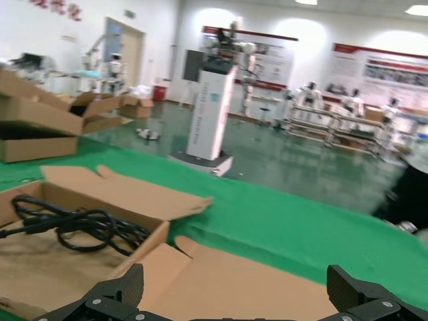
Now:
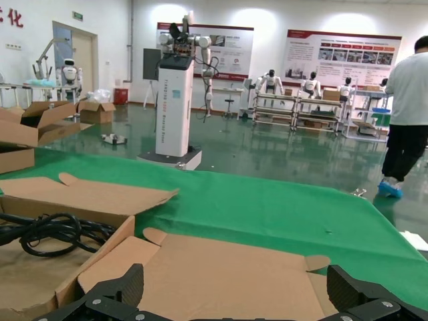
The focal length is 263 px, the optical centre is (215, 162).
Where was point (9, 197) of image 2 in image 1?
[49, 184]
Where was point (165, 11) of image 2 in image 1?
[213, 15]
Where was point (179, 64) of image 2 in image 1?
[220, 68]
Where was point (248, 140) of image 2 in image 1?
[279, 151]
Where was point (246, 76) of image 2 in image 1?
[284, 86]
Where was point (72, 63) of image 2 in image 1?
[118, 58]
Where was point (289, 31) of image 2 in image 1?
[335, 44]
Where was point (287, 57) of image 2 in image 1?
[330, 71]
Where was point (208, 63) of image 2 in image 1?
[250, 70]
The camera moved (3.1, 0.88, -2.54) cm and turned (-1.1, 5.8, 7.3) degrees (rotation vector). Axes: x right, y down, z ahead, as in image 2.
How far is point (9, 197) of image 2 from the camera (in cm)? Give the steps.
In image 1: (49, 184)
Lens distortion: small
Corrected for the turn = (49, 184) rotated by (1.1, -5.8, -7.3) degrees = (14, 205)
Disparity in y = 205 − 197 = 8 px, too small to triangulate
Depth ≈ 44.4 cm
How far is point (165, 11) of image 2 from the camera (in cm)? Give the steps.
In image 1: (213, 15)
Lens distortion: small
Corrected for the turn = (213, 15) rotated by (1.1, -5.8, -7.3) degrees = (167, 10)
Disparity in x = 167 − 165 = 2 px, too small to triangulate
Depth ≈ 678.6 cm
